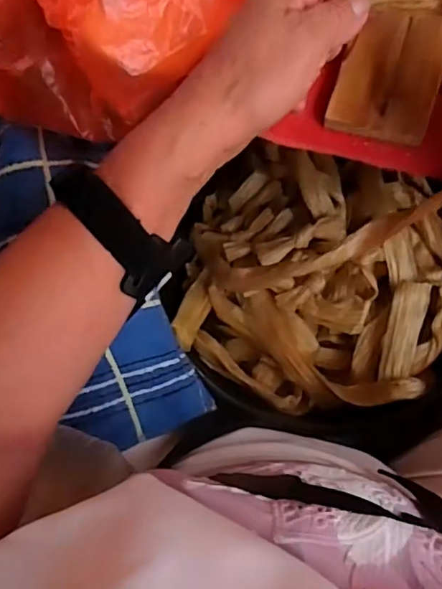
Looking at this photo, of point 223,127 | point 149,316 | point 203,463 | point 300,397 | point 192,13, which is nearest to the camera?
point 223,127

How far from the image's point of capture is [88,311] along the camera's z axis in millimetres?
282

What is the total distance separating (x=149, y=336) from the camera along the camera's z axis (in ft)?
1.452

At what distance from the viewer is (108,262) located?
283 millimetres

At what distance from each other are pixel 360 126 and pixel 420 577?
253 mm

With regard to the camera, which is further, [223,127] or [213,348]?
[213,348]

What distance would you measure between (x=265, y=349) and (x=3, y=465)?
288mm

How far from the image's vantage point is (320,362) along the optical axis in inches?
20.77

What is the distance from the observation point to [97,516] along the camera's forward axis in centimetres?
22.9

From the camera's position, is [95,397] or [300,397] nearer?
[95,397]

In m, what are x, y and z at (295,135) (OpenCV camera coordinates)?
(0.049, -0.102, 0.379)

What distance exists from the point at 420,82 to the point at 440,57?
19mm

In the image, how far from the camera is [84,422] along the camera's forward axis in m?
0.405

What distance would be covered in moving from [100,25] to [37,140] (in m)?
0.136

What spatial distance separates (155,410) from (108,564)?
0.229m

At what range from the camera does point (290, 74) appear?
10.91 inches

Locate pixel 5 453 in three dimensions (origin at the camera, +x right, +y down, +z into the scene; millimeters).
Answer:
(-104, 78, 260)

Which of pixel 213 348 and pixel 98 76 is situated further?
pixel 213 348

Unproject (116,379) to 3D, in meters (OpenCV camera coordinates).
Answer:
(-0.080, 0.066, 0.416)

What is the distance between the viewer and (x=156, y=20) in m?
0.334

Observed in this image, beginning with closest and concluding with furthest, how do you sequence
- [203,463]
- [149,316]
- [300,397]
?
[203,463] < [149,316] < [300,397]

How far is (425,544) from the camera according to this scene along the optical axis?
0.250 m

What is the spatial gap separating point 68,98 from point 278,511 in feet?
0.946
